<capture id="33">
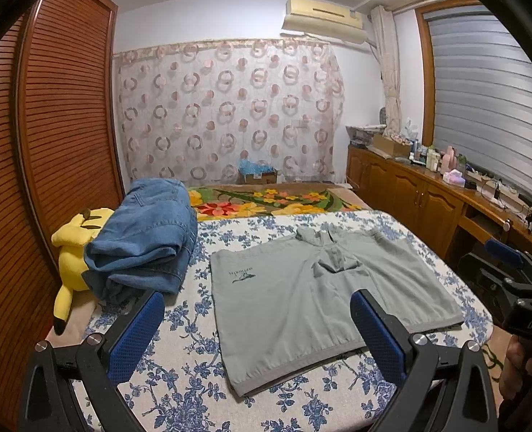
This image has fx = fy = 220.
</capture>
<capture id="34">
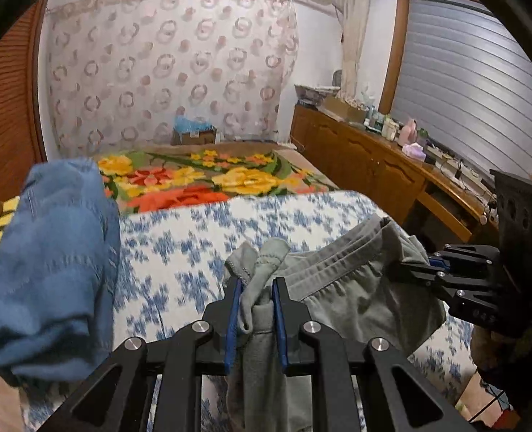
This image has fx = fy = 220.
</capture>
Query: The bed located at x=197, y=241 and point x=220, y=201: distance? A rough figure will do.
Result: 0.5 m
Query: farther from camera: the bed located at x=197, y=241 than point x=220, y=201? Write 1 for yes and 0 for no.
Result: 0
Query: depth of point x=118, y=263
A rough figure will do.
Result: 0.2 m
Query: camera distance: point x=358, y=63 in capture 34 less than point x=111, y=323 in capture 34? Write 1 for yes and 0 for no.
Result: 0
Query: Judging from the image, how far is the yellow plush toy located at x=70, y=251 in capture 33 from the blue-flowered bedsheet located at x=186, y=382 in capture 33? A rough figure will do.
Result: 0.5 m
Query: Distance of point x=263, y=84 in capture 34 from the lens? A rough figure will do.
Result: 1.6 m
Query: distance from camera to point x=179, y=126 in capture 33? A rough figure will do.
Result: 1.6 m
